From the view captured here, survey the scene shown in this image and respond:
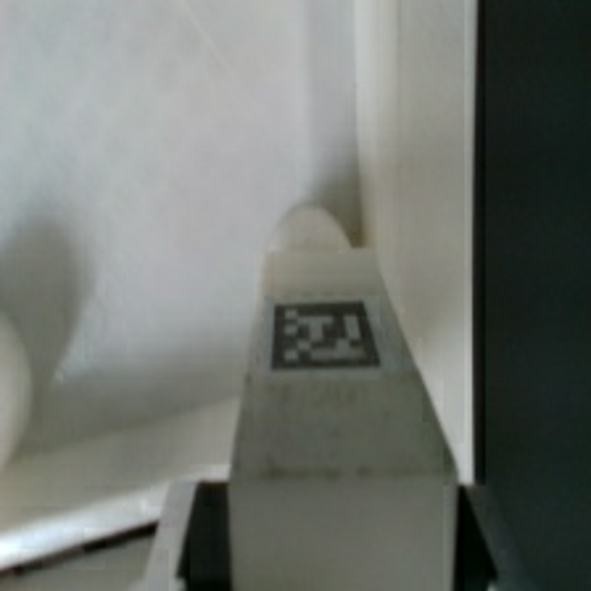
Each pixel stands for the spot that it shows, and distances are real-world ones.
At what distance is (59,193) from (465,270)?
0.419ft

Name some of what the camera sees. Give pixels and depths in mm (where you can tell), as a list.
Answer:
- leg [328,397]
- white panel [133,238]: 140 mm

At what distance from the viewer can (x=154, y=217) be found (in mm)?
139

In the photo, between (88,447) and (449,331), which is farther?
(88,447)

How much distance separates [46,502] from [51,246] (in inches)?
1.92

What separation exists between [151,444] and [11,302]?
54 mm

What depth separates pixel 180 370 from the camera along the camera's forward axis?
149 mm

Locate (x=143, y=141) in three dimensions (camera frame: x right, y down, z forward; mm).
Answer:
(-50, -27, 135)

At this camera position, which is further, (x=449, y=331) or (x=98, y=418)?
(x=98, y=418)

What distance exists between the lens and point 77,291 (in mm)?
142

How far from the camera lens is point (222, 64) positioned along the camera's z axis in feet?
0.433

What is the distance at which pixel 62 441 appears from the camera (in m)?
0.152

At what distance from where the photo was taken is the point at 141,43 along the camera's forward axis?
0.426ft

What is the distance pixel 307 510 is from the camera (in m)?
0.062

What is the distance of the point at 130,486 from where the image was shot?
0.141m

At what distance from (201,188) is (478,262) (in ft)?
0.322

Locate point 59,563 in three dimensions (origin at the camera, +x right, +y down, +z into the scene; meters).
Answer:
(-0.085, 0.054, 0.147)
